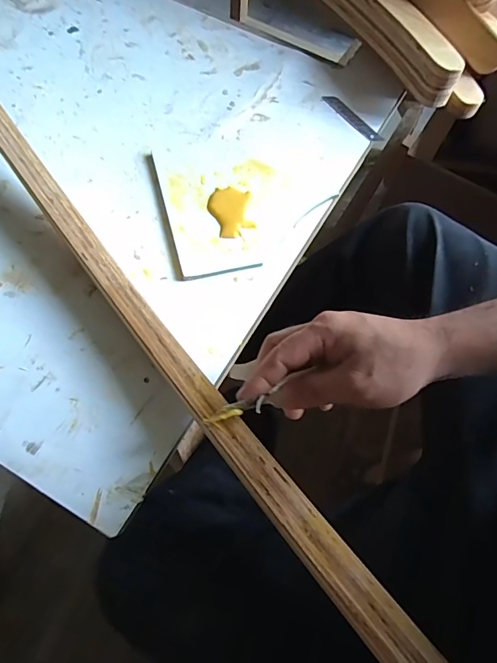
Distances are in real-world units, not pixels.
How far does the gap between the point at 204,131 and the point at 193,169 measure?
0.074 m

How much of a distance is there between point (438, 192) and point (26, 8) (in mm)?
806

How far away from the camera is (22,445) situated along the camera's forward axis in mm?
360

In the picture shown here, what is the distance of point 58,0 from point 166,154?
0.375 metres

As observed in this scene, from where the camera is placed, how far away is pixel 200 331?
41.5cm

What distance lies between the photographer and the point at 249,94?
1.857 feet

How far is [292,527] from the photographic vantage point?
28.2cm

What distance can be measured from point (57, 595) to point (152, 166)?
3.239 ft

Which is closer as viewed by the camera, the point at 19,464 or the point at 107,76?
the point at 19,464

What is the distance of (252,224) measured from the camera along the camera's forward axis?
0.467 meters

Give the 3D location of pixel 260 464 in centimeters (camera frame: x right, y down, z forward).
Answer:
(0.9, 9.7, 30.7)

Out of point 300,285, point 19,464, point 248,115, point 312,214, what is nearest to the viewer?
point 19,464

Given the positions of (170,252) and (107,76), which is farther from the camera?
(107,76)

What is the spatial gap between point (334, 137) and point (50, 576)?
109.2cm

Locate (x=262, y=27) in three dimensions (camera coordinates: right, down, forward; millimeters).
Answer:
(49, -1079, 1511)

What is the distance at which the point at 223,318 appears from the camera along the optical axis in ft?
1.394

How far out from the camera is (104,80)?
1.867 feet

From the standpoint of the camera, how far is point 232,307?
431mm

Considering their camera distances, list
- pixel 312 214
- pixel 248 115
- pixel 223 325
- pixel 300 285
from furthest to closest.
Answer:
1. pixel 300 285
2. pixel 248 115
3. pixel 312 214
4. pixel 223 325

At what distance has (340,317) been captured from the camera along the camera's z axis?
0.294m

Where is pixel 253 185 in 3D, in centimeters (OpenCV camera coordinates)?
(0.6, -16.8, 49.0)

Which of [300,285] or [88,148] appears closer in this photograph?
[88,148]

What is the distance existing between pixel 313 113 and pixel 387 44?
0.417 feet
